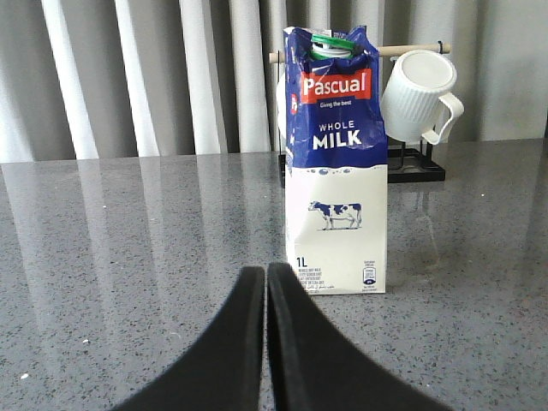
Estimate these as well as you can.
From this photo, how wide is the milk at (x=336, y=163)? Roughly is fine.
=> Width-wise, the milk at (x=336, y=163) comes in at 7 cm.
Measure longest side of the milk at (x=336, y=163). Roughly is fine.
=> The actual length of the milk at (x=336, y=163) is close to 19 cm.
Can you tell how far the milk at (x=336, y=163) is from the camera? Roughly is fine.
=> From where the picture was taken, the milk at (x=336, y=163) is about 29 cm away.
